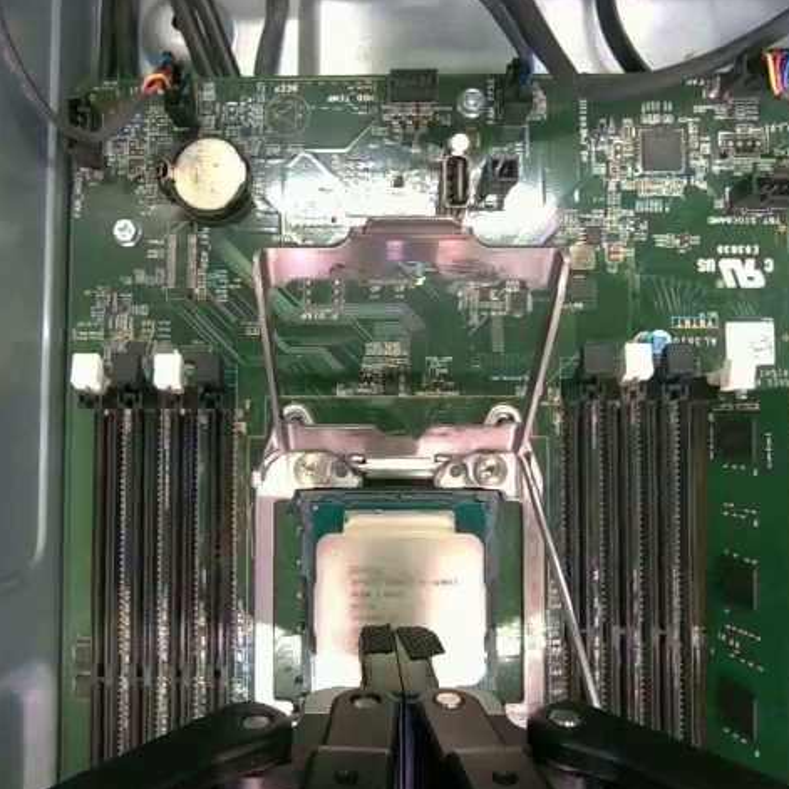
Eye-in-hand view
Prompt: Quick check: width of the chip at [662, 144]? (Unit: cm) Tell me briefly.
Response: The chip at [662, 144] is roughly 1.2 centimetres across.

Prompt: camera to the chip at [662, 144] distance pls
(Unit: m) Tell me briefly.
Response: The chip at [662, 144] has a depth from the camera of 0.180 metres.

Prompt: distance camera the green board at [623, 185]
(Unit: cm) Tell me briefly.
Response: The distance between the lens and the green board at [623, 185] is 18.0 centimetres.

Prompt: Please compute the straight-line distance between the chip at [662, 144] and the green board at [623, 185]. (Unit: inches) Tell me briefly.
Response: The Euclidean distance from the chip at [662, 144] to the green board at [623, 185] measures 0.6 inches.

